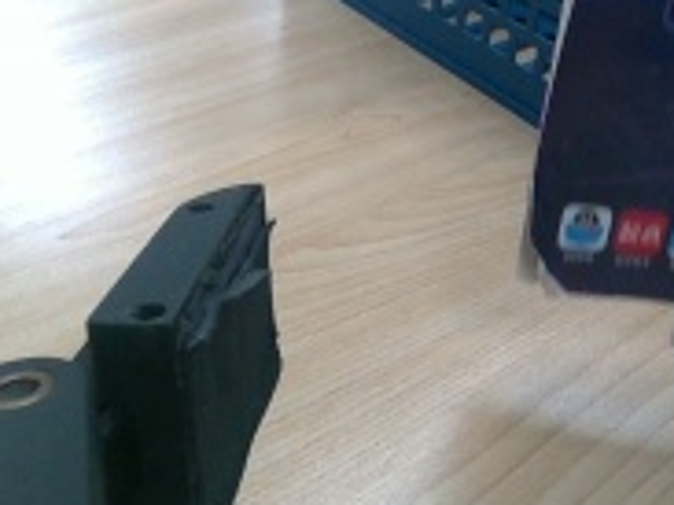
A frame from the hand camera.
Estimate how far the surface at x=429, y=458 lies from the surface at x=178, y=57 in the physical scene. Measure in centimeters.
25.0 centimetres
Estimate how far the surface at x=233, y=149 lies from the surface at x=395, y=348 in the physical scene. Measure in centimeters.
12.6 centimetres
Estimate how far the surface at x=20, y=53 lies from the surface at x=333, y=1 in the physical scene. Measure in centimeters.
16.3 centimetres
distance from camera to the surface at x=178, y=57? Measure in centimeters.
39.9 centimetres
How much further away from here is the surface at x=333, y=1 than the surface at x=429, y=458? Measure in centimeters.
21.8 centimetres
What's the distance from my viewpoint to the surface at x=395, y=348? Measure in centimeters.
26.4 centimetres
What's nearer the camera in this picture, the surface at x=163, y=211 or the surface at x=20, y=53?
the surface at x=163, y=211
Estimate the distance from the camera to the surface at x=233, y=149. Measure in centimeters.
34.4 centimetres
